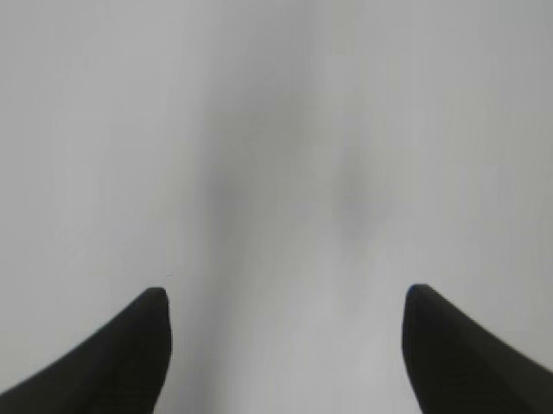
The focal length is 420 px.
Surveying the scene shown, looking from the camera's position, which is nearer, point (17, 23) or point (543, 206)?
point (543, 206)

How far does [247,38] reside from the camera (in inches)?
12.90

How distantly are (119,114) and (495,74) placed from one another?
279 millimetres

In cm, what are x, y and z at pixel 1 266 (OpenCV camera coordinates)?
(-22.4, 6.0, 34.9)

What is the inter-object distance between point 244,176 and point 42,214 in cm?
17.0

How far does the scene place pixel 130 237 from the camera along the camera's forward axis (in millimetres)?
331

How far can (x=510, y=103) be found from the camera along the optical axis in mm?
287

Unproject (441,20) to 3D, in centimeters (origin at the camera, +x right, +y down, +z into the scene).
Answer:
(11.6, -12.2, 30.2)

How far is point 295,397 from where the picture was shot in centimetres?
29.9

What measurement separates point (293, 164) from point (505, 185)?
0.143 m

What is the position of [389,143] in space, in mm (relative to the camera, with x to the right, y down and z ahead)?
(79, -35, 300)

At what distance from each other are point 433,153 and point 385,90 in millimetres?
55

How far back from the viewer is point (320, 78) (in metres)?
0.313

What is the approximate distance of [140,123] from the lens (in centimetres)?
33.8

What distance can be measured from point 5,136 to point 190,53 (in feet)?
0.567

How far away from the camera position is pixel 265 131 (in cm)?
31.8

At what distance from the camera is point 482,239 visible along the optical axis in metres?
0.283

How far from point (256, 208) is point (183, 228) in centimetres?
5.8

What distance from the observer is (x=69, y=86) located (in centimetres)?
35.3
